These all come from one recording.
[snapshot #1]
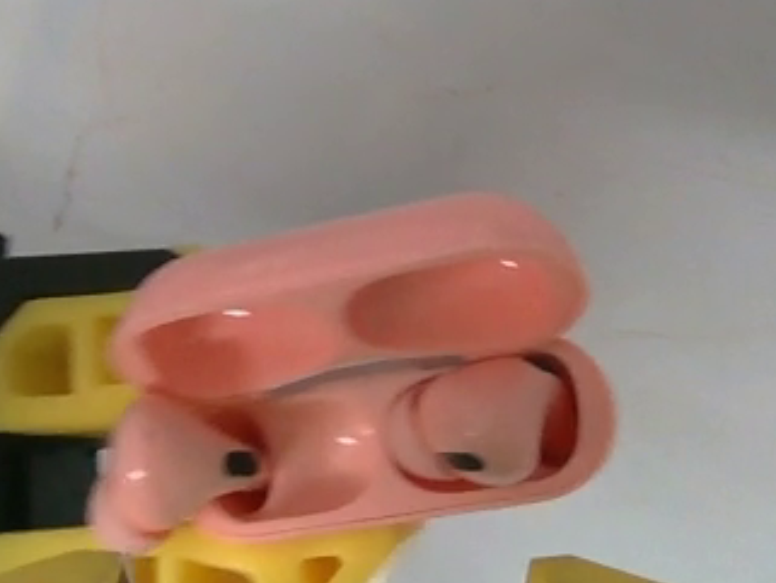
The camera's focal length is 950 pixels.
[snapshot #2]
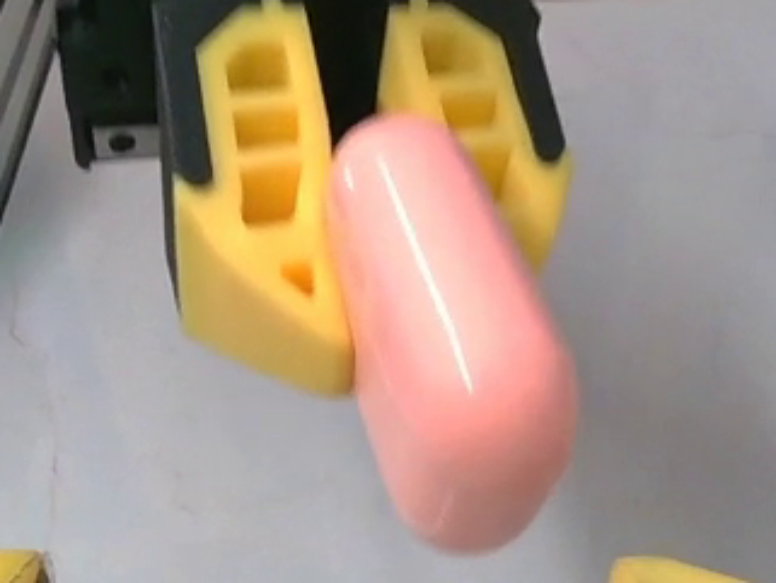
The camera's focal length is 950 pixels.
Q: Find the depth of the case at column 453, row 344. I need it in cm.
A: about 11.5 cm
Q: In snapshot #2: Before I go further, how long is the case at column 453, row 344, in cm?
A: about 6.0 cm
